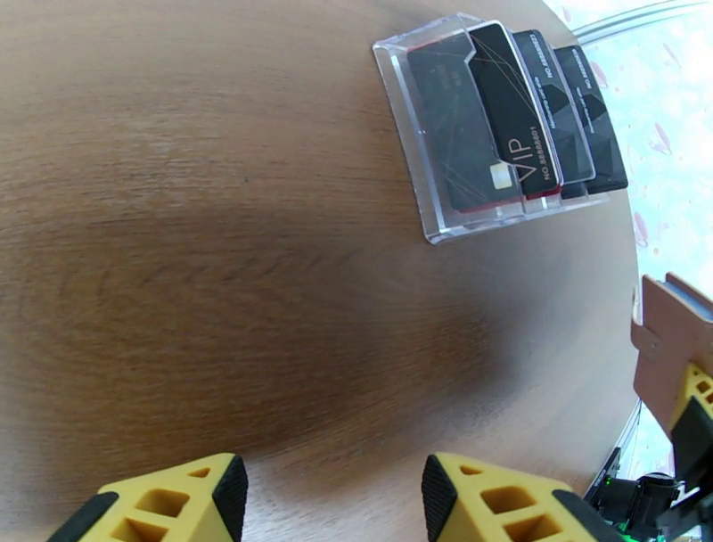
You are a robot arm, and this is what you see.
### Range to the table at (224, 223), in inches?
It's 4.6 in away.

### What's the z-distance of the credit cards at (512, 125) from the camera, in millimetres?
Its depth is about 139 mm.

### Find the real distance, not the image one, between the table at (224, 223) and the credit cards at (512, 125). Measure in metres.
Approximately 0.124 m.

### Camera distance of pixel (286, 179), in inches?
About 5.1 in from the camera.

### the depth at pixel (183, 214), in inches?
4.3 in.

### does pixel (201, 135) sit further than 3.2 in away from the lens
yes

